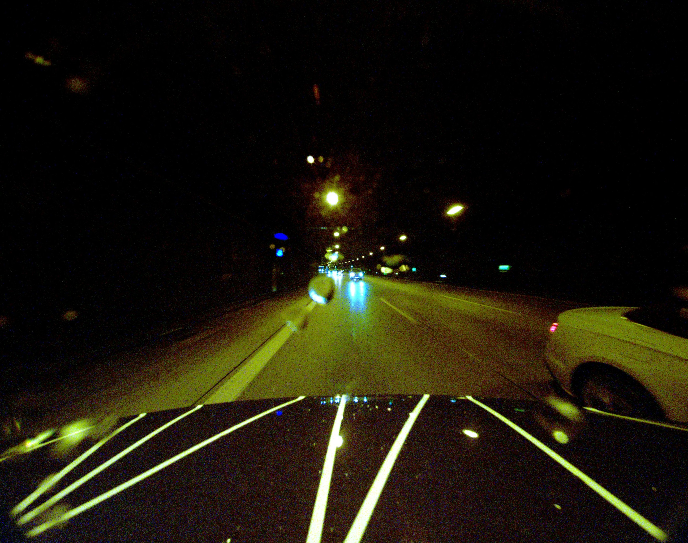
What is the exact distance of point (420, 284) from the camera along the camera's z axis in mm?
23829

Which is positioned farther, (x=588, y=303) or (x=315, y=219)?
(x=315, y=219)

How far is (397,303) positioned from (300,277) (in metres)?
20.3

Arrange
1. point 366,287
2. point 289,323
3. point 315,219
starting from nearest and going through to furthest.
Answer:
point 289,323
point 315,219
point 366,287

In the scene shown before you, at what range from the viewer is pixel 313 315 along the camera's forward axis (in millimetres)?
9315

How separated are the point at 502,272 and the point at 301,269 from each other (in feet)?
72.5

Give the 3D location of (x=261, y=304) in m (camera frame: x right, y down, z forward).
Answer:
(-4.30, 1.57, 12.40)

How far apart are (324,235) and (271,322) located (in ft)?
53.6

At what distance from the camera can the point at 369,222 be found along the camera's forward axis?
56.3ft

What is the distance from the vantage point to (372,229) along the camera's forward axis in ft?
63.0

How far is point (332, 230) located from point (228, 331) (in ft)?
48.2

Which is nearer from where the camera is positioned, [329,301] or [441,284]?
[329,301]

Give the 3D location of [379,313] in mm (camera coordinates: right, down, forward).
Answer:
(1308, 1497, 9228)

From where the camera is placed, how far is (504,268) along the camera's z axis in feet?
52.8

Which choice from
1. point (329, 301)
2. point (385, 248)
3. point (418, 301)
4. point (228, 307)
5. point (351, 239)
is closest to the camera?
point (228, 307)

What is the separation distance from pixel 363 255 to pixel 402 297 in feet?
139

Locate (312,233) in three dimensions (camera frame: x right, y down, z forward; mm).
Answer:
(-3077, -3762, 22338)

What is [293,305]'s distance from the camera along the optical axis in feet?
40.8

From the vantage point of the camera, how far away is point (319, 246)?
35.6 meters

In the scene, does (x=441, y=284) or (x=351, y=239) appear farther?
(x=351, y=239)

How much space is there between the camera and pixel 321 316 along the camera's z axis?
9091mm

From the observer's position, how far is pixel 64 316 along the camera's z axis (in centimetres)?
451

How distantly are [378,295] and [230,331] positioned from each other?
10033 millimetres
